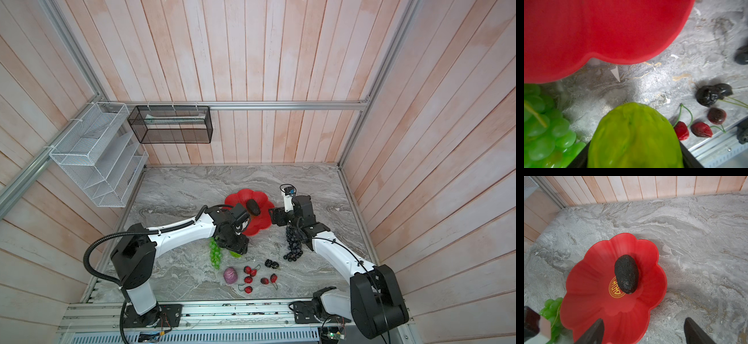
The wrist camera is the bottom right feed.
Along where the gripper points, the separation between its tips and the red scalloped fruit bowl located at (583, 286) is 6.3 inches.
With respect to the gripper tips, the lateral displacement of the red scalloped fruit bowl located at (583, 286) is 6.2 inches to the left.
